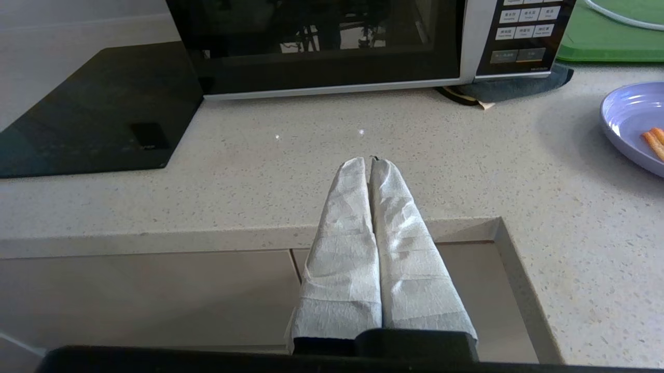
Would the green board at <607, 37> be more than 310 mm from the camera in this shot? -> yes
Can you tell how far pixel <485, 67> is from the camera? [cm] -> approx. 44.7 cm
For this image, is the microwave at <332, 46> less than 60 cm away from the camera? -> yes
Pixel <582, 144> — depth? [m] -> approx. 0.378 m
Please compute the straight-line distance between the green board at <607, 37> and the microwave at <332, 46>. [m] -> approx. 0.446 m
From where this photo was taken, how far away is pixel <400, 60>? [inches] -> approx. 17.9 in
